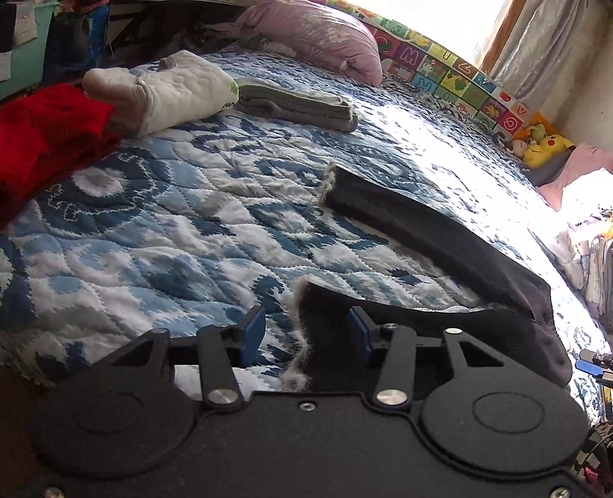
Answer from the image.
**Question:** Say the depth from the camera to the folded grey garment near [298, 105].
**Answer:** 48.6 cm.

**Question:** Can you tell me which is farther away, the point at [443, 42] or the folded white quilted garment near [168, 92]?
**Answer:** The point at [443, 42].

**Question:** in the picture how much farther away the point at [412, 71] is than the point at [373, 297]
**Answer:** 126.0 cm.

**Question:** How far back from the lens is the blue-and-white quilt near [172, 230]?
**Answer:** 22.2 cm.

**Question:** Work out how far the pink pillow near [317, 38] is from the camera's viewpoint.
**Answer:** 100.4 cm.

